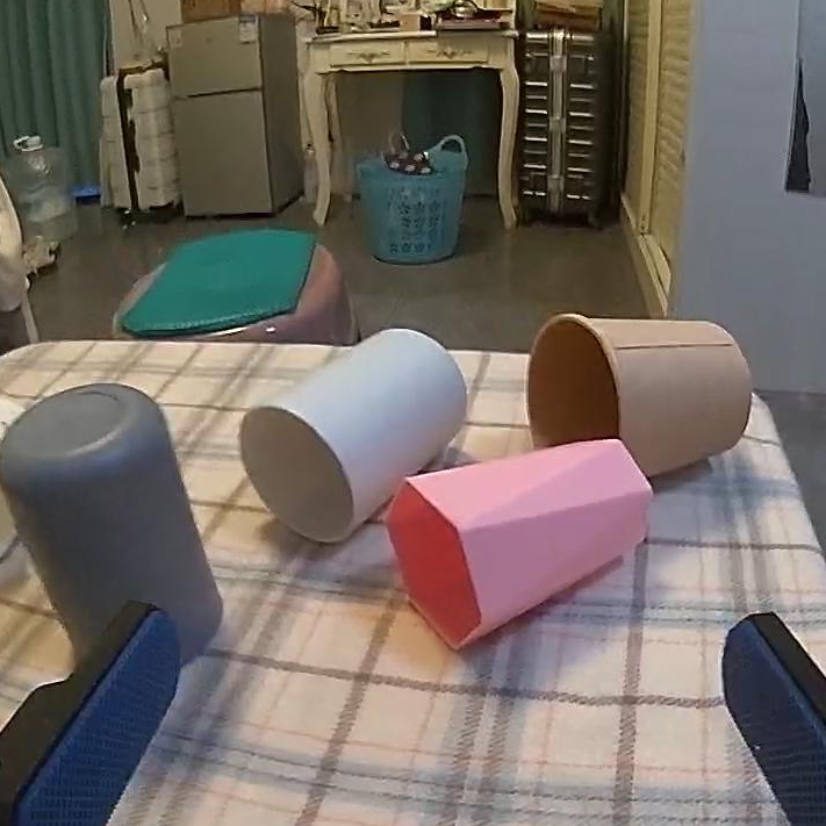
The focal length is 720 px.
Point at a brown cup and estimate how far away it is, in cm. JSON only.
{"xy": [663, 389], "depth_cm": 31.0}
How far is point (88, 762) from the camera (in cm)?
7.6
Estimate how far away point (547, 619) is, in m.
0.28
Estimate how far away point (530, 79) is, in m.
2.24
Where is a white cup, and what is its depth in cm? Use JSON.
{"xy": [328, 452], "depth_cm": 28.9}
